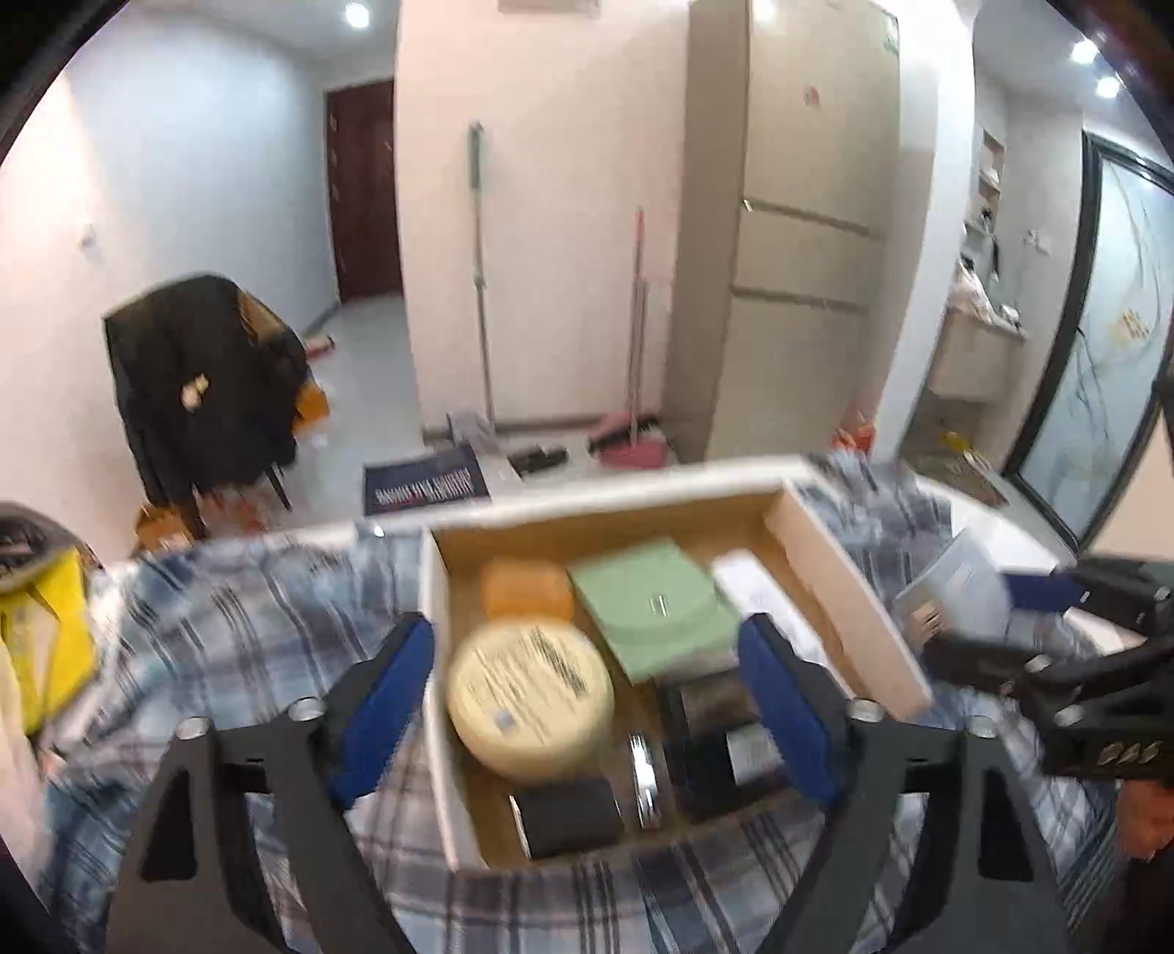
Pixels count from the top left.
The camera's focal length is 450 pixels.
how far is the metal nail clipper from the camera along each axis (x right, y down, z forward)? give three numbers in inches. [1.1, 5.2, 7.3]
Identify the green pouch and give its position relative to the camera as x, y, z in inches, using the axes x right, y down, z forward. [1.4, 2.3, 9.3]
